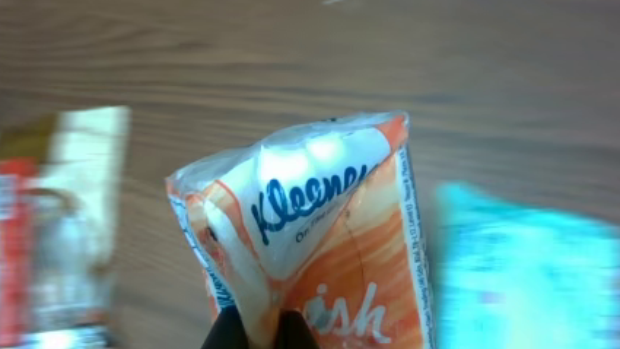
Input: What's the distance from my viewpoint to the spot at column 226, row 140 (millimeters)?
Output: Maybe 341 millimeters.
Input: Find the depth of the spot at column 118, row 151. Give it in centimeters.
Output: Around 34.5 centimeters.
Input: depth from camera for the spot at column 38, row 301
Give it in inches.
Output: Looks like 11.6 inches.
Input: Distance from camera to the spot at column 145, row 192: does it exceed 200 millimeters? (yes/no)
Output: Yes
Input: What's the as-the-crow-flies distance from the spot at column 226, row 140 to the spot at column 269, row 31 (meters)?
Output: About 0.092 meters apart.
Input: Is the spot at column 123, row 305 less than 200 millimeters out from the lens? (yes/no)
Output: No
